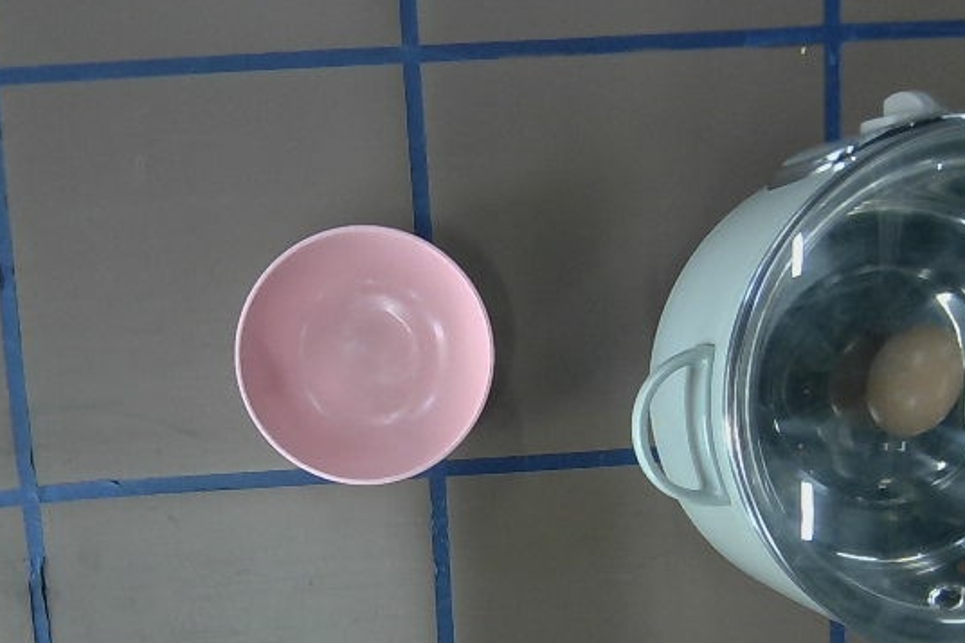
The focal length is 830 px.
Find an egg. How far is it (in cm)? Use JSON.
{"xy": [915, 380], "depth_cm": 42.3}
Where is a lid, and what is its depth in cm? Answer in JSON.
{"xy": [879, 314], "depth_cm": 44.4}
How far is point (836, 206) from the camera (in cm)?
36.4
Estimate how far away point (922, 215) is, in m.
0.418
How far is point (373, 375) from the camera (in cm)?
47.8
